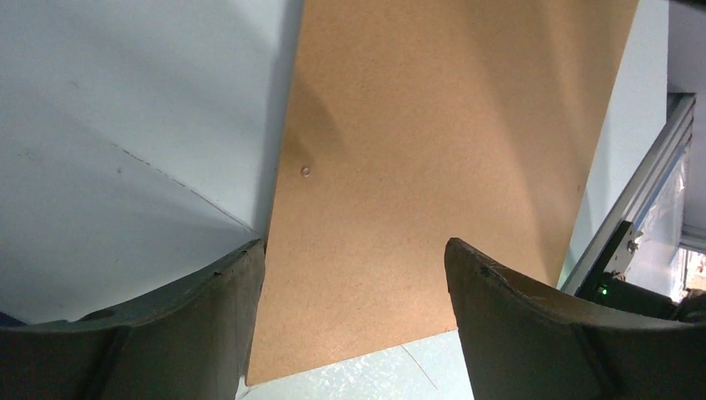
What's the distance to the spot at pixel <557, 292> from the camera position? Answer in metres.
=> Approx. 0.088 metres.
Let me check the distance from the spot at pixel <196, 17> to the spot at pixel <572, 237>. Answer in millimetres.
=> Approx. 369 millimetres.
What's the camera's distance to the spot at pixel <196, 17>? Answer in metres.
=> Approx. 0.119 metres.
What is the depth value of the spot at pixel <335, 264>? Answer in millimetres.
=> Approx. 177 millimetres.
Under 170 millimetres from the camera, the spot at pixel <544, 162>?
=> No.
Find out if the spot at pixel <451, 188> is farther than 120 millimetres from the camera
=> Yes.
